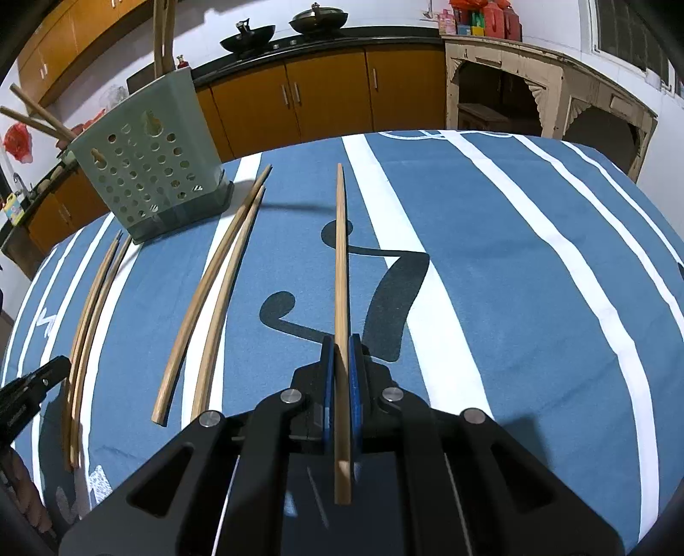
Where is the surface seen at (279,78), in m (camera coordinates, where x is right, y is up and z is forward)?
(-0.291, 0.930, 0.950)

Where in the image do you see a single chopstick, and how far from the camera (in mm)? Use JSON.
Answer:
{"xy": [341, 256], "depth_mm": 167}

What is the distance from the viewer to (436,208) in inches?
7.65

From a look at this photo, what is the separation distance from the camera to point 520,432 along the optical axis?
8.7 centimetres

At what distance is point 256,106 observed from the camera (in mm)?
1044

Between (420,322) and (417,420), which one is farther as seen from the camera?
(420,322)

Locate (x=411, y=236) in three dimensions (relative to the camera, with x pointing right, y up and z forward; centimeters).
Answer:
(4.8, 2.9, 17.7)

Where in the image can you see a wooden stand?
(547,86)

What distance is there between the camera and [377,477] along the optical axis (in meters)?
0.089

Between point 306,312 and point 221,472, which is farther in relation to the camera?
point 306,312

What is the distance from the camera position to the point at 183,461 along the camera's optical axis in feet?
0.160

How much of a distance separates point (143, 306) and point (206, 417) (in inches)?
6.30

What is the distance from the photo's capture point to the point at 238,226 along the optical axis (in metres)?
0.209

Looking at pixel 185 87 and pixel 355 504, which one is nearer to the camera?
pixel 355 504

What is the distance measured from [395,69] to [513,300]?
132.0 cm

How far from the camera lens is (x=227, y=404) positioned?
0.117 metres

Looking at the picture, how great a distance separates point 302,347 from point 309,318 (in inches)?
0.70

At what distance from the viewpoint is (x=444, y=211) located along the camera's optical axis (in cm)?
19.1

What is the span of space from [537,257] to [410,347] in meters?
0.119
